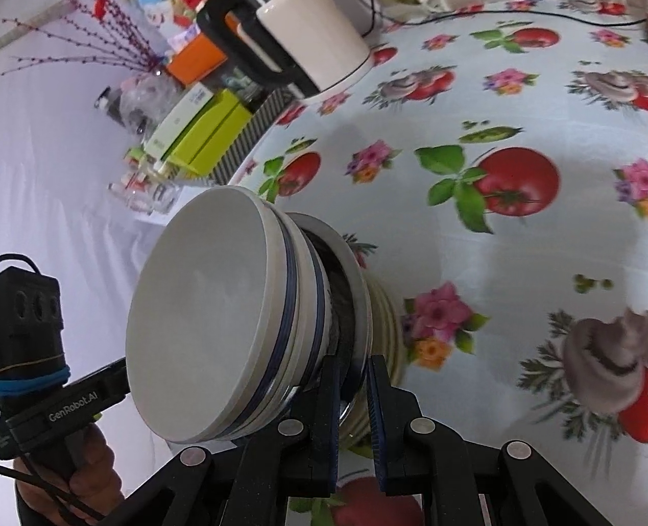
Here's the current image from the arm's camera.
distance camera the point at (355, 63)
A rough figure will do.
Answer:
From the viewpoint of this photo, the point at (355, 63) is 39 cm away.
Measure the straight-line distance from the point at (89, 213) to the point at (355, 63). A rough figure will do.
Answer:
In the real scene, the point at (89, 213) and the point at (355, 63) are separated by 98 cm, point to point.
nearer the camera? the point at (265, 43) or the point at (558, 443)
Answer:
When the point at (265, 43) and the point at (558, 443) are compared by distance to the camera, the closer is the point at (558, 443).
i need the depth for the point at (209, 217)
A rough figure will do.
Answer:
The distance from the camera to the point at (209, 217) is 15 cm.
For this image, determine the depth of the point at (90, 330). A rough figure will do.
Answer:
In camera coordinates, the point at (90, 330) has a depth of 91 cm.
